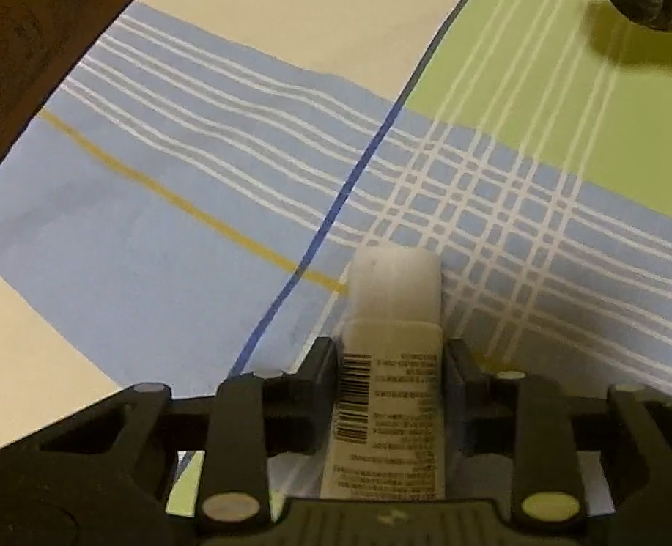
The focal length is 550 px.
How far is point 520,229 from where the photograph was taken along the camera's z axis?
180 millimetres

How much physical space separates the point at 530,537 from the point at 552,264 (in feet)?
0.436

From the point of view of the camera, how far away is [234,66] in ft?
0.727

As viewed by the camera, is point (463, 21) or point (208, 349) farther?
point (463, 21)

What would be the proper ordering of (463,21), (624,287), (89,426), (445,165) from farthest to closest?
(463,21) > (445,165) > (624,287) > (89,426)

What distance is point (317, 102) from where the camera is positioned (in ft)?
0.685

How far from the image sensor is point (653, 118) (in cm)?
18.5

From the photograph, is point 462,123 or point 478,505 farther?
point 462,123

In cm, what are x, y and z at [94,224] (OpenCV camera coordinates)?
(-9.8, -1.8, 20.6)

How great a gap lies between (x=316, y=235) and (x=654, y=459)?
0.464ft

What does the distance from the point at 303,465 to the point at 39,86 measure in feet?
0.676

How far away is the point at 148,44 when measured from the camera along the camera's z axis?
9.21 inches

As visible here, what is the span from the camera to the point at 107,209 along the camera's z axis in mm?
207

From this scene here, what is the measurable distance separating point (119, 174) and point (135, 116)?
0.095 ft

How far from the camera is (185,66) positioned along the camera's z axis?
22.5cm

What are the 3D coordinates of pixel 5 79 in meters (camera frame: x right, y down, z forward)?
(-0.153, -0.082, 0.204)

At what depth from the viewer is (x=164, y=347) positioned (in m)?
0.186

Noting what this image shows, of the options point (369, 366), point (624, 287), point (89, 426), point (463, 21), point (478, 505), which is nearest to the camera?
point (478, 505)

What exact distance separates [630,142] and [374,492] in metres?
0.156

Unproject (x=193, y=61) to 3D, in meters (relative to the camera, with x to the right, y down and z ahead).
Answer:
(-0.065, -0.092, 0.226)

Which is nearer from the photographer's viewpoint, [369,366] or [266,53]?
[369,366]

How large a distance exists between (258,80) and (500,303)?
132 millimetres

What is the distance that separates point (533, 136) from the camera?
0.624 ft
